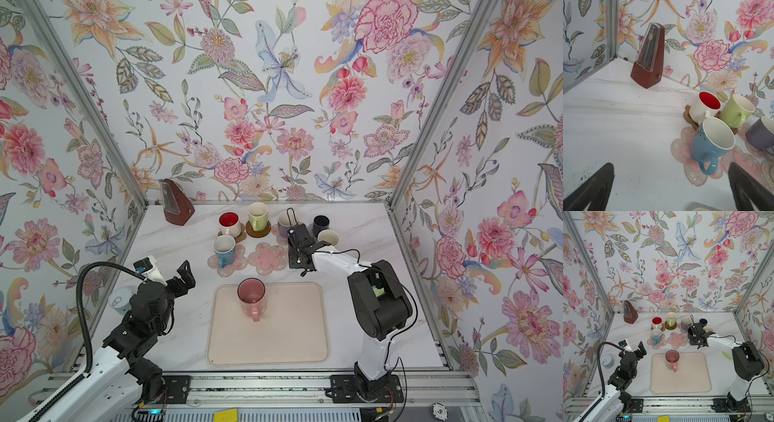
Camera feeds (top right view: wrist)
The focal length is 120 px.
The blue mug located at (706,148) — real length?
A. 25.0 cm B. 11.5 cm C. 2.4 cm D. 5.3 cm
-> B. 11.5 cm
Pick the nearer of the woven coaster located at (767,170) and the blue mug located at (706,148).
A. the blue mug B. the woven coaster
-> A. the blue mug
Length of the straight line joining the pink flower coaster located at (681,155) and the blue mug located at (706,148)?
A. 16.0 cm B. 8.9 cm C. 28.7 cm D. 5.0 cm
-> B. 8.9 cm
